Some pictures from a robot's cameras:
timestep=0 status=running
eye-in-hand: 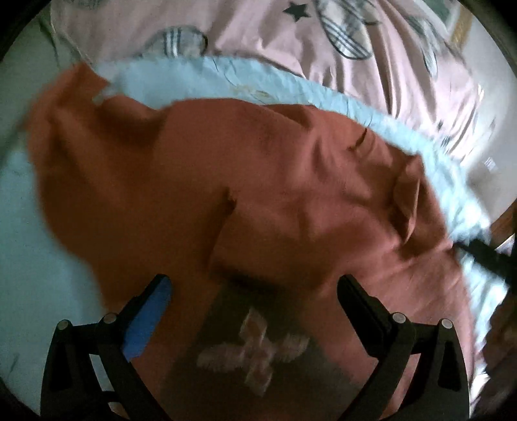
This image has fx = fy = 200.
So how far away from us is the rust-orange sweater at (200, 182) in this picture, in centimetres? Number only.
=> 16
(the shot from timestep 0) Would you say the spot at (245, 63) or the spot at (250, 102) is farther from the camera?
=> spot at (245, 63)
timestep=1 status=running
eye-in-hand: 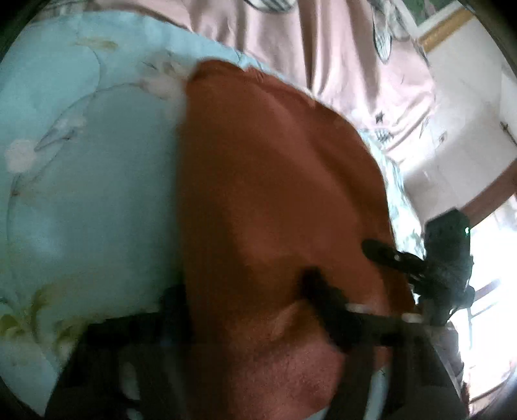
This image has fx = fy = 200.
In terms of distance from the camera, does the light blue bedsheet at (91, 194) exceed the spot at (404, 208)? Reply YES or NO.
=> NO
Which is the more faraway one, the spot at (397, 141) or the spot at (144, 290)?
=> spot at (397, 141)
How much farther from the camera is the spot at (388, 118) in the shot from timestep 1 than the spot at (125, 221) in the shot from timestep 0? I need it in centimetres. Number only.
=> 33
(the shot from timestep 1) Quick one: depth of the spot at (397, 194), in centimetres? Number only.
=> 53
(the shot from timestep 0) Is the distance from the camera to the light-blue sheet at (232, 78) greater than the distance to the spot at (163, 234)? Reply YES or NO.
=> YES
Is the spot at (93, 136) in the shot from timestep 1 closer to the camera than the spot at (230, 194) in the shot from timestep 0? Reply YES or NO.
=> YES
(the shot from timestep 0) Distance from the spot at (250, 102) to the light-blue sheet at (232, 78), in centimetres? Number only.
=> 13
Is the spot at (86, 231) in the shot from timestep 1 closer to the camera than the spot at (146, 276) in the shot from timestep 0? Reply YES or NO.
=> YES
